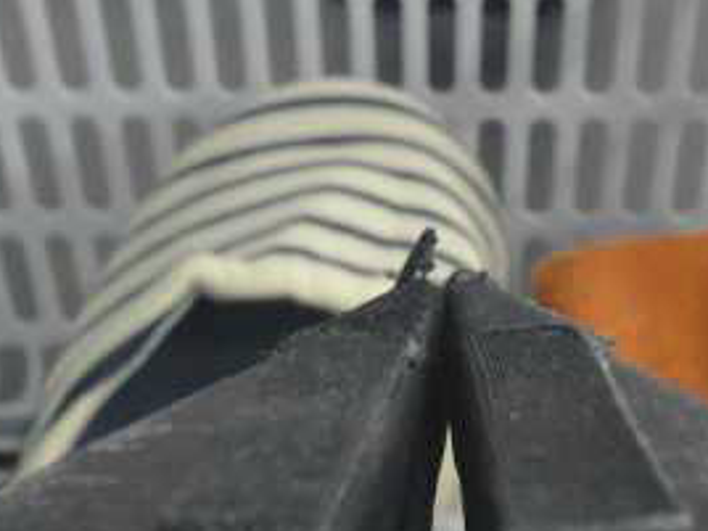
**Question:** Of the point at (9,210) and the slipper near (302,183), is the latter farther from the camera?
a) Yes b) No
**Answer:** b

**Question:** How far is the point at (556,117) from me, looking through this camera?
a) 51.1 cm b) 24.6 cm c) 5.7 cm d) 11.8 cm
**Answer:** a

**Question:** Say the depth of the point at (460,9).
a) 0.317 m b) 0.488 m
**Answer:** b

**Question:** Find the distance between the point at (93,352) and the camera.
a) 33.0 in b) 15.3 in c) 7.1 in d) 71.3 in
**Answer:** b

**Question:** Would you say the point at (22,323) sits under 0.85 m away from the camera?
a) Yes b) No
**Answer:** a

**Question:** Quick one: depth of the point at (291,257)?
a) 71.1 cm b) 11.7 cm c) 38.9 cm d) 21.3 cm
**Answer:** c

